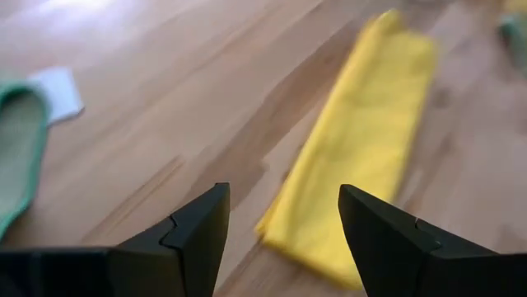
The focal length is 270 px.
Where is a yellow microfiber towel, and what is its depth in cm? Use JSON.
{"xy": [356, 149], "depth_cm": 25.4}
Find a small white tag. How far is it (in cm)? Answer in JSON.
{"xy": [53, 79], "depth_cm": 22.4}
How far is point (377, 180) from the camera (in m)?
0.24
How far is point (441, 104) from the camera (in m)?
0.31
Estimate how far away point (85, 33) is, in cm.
24.8
